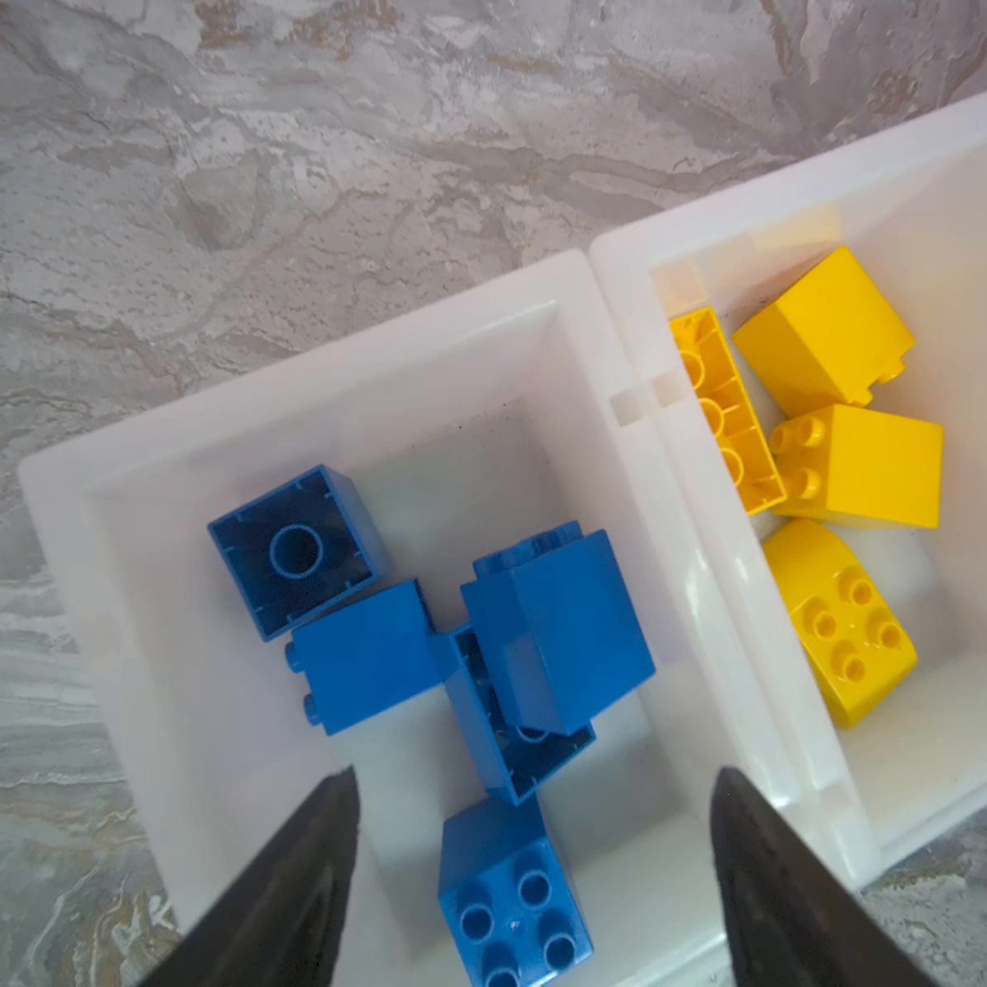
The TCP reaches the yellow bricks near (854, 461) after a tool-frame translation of four inches to the right, one inch up and four inches forward.
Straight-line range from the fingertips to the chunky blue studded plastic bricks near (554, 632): two inches.
